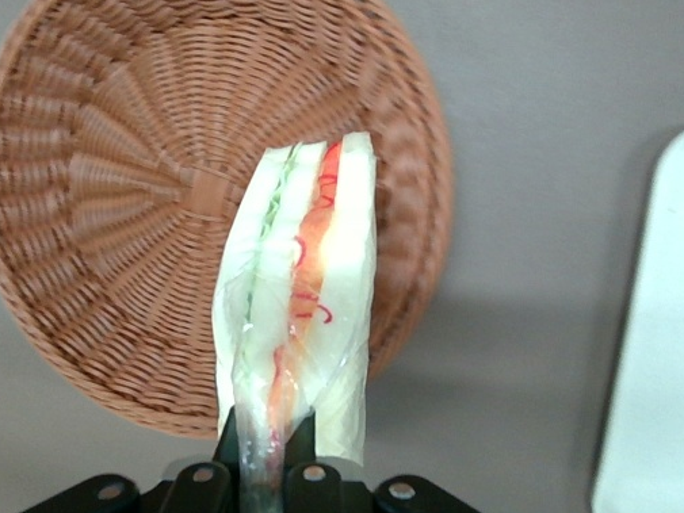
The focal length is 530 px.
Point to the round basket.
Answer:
(122, 191)

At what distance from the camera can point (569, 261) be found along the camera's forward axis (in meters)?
0.326

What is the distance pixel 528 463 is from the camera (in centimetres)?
34.4

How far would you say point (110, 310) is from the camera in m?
0.358

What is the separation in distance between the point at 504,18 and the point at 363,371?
25.2 cm

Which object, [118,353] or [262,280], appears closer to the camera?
[262,280]

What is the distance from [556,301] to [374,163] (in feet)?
0.610

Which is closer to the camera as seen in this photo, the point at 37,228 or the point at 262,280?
the point at 262,280

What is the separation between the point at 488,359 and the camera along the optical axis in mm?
340

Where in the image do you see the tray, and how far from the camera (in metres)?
(683,381), 0.323 metres

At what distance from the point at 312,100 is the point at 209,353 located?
17.9 centimetres

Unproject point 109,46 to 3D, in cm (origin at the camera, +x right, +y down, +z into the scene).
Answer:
(-14.8, -13.3, 32.6)

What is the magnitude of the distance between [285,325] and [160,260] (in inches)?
8.90

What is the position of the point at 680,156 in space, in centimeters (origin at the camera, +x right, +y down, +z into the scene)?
(19.2, -5.7, 30.8)

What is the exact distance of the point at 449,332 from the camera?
1.119 ft

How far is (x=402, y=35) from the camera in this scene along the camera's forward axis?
0.877 ft

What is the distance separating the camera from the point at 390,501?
10.5cm

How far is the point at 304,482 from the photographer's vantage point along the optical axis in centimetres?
11.2

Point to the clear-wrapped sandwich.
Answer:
[300,299]

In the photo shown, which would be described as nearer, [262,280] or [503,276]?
[262,280]
